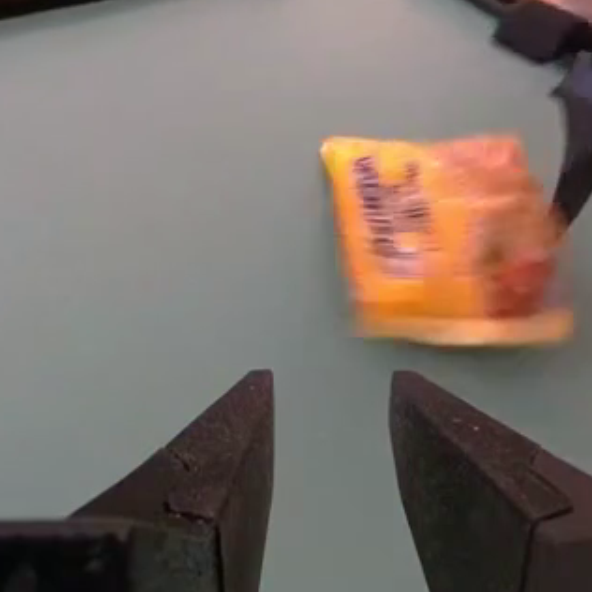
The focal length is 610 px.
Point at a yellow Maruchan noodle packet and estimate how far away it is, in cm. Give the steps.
Pixel: (446, 222)
Edge pixels: (341, 241), (558, 239)
Apparent span = sqrt((558 - 341)^2 + (241 - 239)^2) = 217 px
Real span ≈ 10.9 cm
Distance from the camera = focal length * real span / apparent span = 610 * 10.9 / 217 = 30.6 cm
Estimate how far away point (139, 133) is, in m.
0.346
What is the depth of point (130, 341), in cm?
25.8
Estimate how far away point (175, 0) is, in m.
0.453
